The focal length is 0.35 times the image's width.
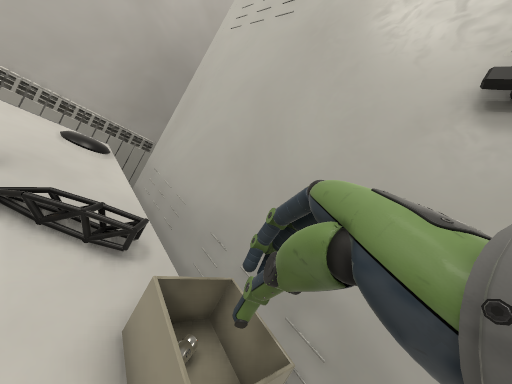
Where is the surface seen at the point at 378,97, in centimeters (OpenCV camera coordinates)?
(20.0, -15.4, 31.6)

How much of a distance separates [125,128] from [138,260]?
4.753 feet

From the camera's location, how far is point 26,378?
5.35 inches

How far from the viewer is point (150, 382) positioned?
0.469ft

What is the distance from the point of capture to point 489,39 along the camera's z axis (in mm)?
252

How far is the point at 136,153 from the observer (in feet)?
4.875

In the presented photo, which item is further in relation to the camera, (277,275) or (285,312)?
(285,312)

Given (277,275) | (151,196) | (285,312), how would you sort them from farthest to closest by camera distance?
1. (151,196)
2. (285,312)
3. (277,275)

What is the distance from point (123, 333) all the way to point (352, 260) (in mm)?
237

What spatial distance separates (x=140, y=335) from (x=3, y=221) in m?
0.239

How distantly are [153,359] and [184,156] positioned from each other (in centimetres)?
57.8

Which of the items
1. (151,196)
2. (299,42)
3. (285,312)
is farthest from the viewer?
(151,196)

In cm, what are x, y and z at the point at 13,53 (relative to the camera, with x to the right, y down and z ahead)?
(-129.6, -74.0, 103.5)

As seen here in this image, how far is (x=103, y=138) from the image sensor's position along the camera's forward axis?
1.323 m

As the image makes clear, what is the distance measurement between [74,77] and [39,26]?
0.246 metres

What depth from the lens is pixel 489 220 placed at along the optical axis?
206 millimetres

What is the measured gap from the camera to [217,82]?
0.664 m

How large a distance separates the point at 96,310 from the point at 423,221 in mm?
284

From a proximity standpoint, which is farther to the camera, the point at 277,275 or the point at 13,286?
the point at 13,286

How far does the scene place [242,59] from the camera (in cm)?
61.0

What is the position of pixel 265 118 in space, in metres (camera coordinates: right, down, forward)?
(0.023, -0.176, 0.464)

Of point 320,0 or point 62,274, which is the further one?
point 320,0

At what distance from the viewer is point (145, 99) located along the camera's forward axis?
4.875 feet
